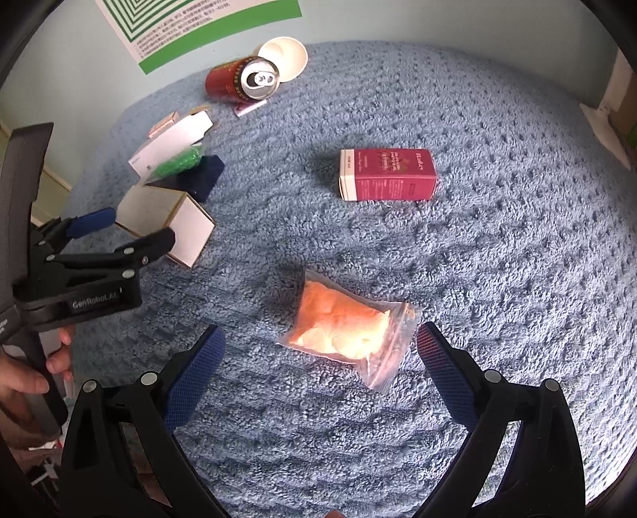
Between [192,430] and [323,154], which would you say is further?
[323,154]

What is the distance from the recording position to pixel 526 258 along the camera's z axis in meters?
0.139

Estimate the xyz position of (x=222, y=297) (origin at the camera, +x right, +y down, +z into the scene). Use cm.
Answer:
(-7.7, 2.6, 17.5)

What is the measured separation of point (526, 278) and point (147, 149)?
1.284 feet

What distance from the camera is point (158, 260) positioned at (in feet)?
0.666

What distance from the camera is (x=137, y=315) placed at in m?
0.188

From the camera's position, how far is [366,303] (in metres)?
0.148

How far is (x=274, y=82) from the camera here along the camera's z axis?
234mm

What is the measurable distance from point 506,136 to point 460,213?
0.137 metres

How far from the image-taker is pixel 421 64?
248 mm

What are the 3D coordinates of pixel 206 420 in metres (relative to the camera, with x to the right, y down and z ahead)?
(-0.090, 0.120, 0.143)

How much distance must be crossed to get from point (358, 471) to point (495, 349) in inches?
4.78

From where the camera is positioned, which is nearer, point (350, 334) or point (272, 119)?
point (350, 334)

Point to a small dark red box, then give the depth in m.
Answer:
(385,175), 0.153 m

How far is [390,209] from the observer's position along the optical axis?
17.5 centimetres

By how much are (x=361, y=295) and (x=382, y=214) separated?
64 mm

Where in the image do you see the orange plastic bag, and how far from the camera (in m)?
(350, 324), 0.127 m

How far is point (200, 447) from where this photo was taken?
13.5cm

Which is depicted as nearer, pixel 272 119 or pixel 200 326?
pixel 200 326
